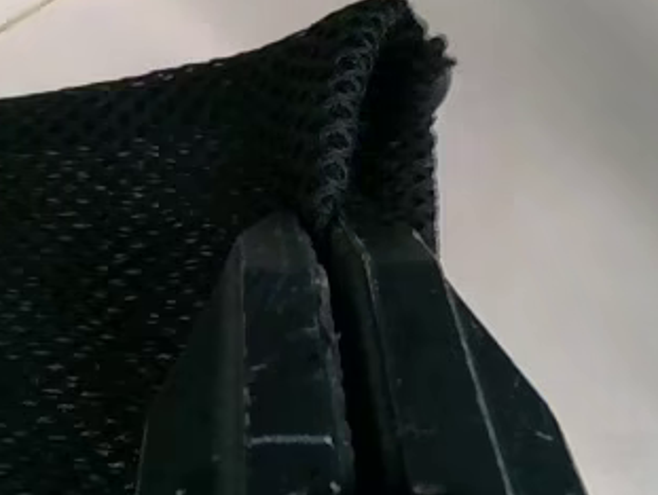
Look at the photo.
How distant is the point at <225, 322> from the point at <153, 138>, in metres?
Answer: Straight line: 0.058 m.
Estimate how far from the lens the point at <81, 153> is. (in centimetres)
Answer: It's about 12.2 cm away.
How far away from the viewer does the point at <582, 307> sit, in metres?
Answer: Its depth is about 0.210 m.
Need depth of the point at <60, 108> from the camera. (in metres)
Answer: Estimated at 0.129 m.
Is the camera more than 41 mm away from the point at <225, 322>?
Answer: yes
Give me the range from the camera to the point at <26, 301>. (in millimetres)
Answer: Its depth is about 115 mm.
